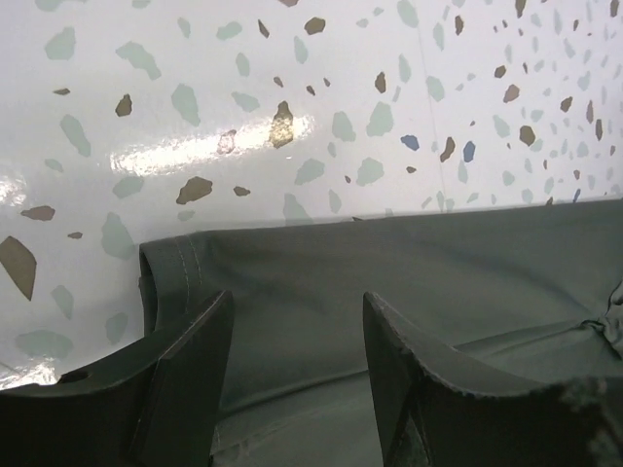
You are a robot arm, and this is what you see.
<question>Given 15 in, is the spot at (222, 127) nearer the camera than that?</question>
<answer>yes</answer>
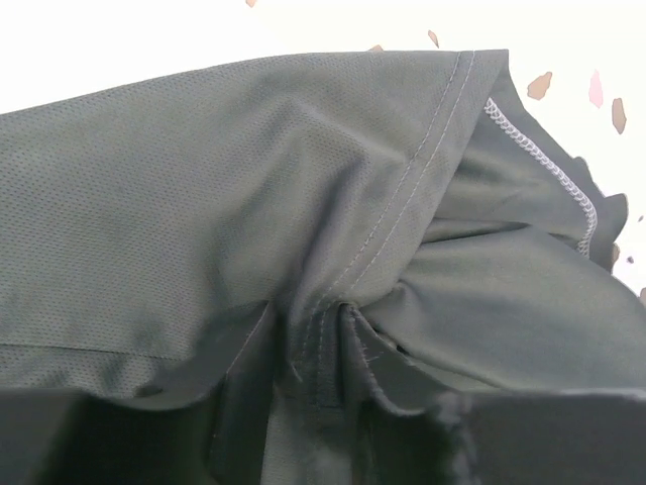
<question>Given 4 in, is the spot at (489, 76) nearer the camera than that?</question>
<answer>no</answer>
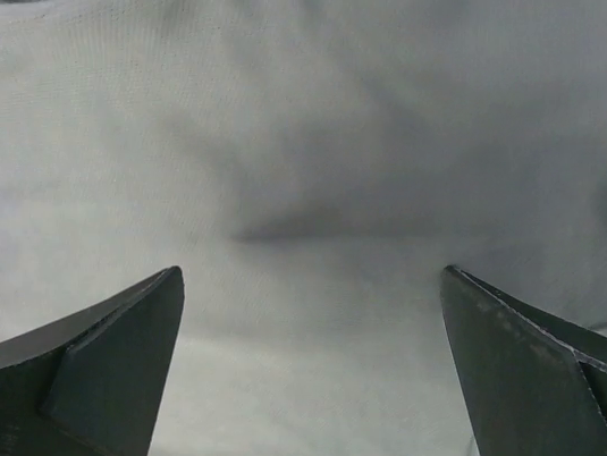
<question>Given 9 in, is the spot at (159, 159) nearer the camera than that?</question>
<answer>yes</answer>
